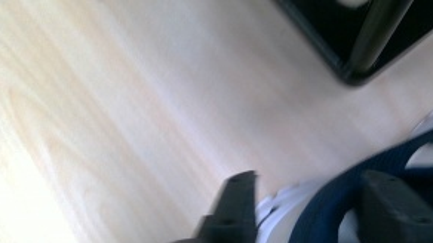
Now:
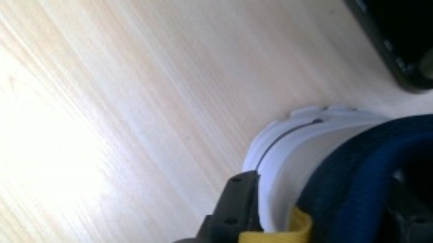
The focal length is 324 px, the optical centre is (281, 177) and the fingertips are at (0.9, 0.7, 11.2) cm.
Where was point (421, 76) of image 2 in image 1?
[356, 69]
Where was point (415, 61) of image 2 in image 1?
[347, 56]
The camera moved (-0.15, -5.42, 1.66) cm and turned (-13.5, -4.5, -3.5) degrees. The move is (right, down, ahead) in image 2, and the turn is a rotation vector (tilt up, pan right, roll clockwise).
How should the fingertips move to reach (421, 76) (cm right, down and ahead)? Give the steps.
In image 1: (356, 69)
Lens distortion: small
With the camera's turn undone = (356, 69) rotated by (13.5, 4.5, 3.5) degrees = (404, -22)
Shift in y = -22 - 76 = -98 px
Pixels from centre = -22 - 177 = -199 px
Depth = (focal length × move down - pixels from centre × move ahead) / shift = (324 × (-5.42) - (-199) × 1.66) / (-98) = (-1756.08 - (-330.34)) / (-98) = -1425.74 / (-98) = 14.5 cm
Right of the camera = (x - centre x) × depth / focal length = (421 - 281) × 14.5 / 324 = 6.3 cm
Down from the camera = (y - centre y) × depth / focal length = (76 - 177) × 14.5 / 324 = -4.5 cm
Offset = (right, down, depth) - fingertips = (6.3, -4.5, 14.5) - (0.9, 0.7, 11.2) = (5.4, -5.2, 3.3) cm
Between the fingers? no
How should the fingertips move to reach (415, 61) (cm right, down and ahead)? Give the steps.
In image 1: (347, 56)
Lens distortion: small
With the camera's turn undone = (347, 56) rotated by (13.5, 4.5, 3.5) degrees = (396, -39)
Shift in y = -39 - 61 = -100 px
Pixels from centre = -39 - 177 = -216 px
Depth = (focal length × move down - pixels from centre × move ahead) / shift = (324 × (-5.42) - (-216) × 1.66) / (-100) = (-1756.08 - (-358.56)) / (-100) = -1397.52 / (-100) = 14.0 cm
Right of the camera = (x - centre x) × depth / focal length = (415 - 281) × 14.0 / 324 = 5.8 cm
Down from the camera = (y - centre y) × depth / focal length = (61 - 177) × 14.0 / 324 = -5.0 cm
Offset = (right, down, depth) - fingertips = (5.8, -5.0, 14.0) - (0.9, 0.7, 11.2) = (4.9, -5.7, 2.8) cm
Between the fingers? no
